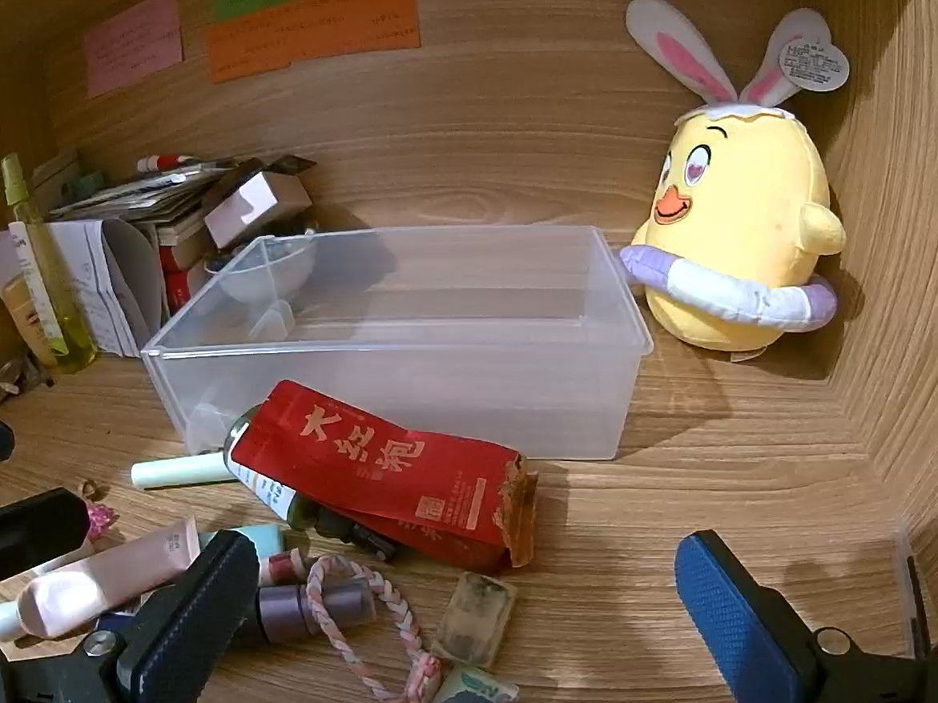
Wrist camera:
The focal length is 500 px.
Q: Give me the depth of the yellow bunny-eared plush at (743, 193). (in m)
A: 0.240 meters
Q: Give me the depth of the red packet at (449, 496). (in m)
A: 0.202 meters
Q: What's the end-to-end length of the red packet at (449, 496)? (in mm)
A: 133 millimeters
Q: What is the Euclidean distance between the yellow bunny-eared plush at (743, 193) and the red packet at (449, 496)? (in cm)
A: 23.8 centimeters
